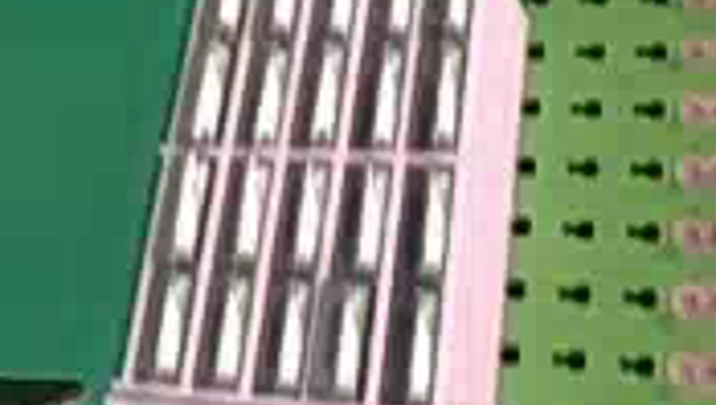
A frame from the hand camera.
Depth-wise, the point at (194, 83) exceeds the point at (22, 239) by 0.111 metres.
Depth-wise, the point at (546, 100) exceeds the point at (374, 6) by 0.096 metres.
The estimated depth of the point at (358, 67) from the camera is 0.601 metres.
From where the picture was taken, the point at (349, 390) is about 0.543 metres away.
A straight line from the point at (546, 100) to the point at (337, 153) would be 0.211 metres long.
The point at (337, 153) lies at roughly 0.595 metres from the camera.
